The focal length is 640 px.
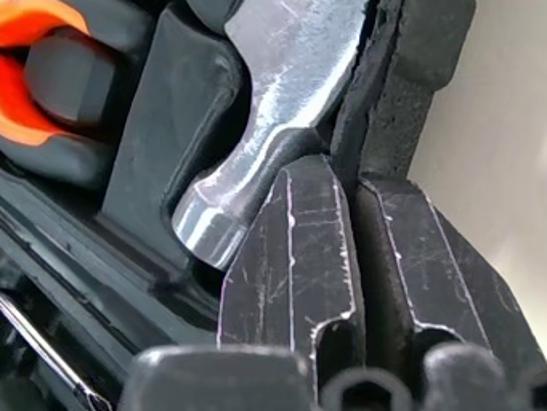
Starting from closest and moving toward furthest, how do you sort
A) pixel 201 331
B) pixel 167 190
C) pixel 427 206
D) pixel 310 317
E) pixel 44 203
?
pixel 310 317
pixel 427 206
pixel 201 331
pixel 167 190
pixel 44 203

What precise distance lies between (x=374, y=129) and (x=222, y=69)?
0.047 metres

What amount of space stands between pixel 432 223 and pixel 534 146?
51 mm

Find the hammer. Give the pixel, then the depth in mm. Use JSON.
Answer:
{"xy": [297, 50], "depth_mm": 106}

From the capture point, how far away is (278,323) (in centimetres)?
6.3

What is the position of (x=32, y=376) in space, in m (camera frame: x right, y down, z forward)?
(-0.064, 0.045, 0.174)

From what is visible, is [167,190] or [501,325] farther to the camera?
[167,190]

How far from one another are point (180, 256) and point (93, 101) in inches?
2.20

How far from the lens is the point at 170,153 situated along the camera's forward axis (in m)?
0.141

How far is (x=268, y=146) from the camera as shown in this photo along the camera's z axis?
4.37 inches

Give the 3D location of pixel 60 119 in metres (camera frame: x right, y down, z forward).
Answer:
(-0.057, -0.023, 0.171)

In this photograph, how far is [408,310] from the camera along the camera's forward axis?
6.4 cm

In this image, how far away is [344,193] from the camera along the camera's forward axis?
90mm

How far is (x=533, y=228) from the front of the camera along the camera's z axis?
0.118 metres

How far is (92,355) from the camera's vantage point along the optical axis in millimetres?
156

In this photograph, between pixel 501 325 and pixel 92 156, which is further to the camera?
pixel 92 156

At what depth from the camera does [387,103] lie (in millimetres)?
98

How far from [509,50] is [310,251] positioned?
0.262ft
